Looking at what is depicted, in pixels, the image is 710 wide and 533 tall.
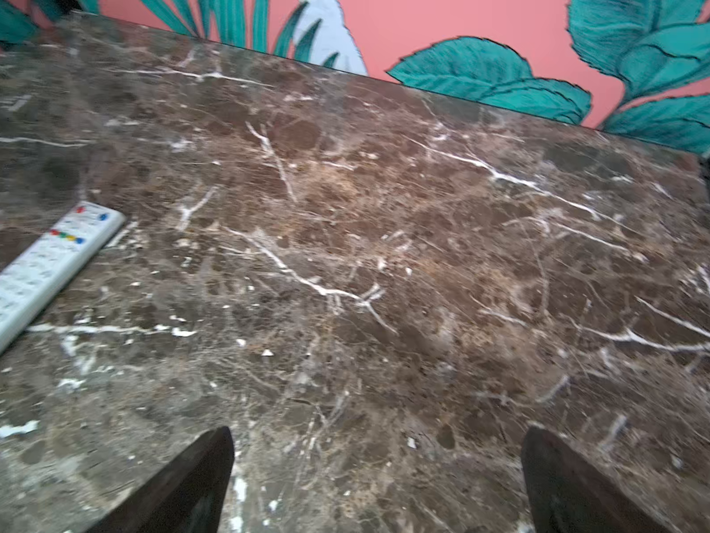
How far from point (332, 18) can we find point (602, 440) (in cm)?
64.1

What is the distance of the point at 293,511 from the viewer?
0.741ft

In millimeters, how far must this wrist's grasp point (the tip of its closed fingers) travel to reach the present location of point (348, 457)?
177

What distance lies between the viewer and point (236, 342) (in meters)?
0.293

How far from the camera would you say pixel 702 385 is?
0.259m

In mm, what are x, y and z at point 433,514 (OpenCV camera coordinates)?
(61, 178, 221)

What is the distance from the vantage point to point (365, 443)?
0.247m

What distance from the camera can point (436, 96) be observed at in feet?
1.605

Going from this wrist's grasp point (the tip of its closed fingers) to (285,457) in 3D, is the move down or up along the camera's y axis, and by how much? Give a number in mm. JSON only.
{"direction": "down", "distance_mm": 93}

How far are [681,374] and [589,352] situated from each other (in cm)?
8.8

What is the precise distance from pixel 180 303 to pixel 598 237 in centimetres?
47.8

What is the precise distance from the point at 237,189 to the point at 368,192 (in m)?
0.166

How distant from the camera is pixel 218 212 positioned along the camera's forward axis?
37.4 cm

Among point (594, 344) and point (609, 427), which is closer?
point (609, 427)

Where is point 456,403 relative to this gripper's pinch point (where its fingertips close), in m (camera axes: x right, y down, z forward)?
(0.086, 0.062, 0.166)

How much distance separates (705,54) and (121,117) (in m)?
0.804

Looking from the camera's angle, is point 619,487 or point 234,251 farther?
point 234,251

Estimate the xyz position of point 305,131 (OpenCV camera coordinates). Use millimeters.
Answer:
(-70, -183, 447)

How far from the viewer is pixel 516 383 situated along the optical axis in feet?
0.871

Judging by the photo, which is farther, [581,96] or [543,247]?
[581,96]

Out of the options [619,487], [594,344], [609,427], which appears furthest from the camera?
[594,344]

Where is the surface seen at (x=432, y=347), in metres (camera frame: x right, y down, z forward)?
(0.076, 0.074, 0.285)

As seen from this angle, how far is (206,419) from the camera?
0.852 ft

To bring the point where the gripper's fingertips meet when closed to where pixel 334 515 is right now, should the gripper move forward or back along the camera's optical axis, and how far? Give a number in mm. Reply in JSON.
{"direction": "forward", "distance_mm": 131}

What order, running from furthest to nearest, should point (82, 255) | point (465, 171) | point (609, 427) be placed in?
point (465, 171) > point (82, 255) > point (609, 427)

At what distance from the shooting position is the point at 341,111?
470 mm

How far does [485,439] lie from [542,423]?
5.4 centimetres
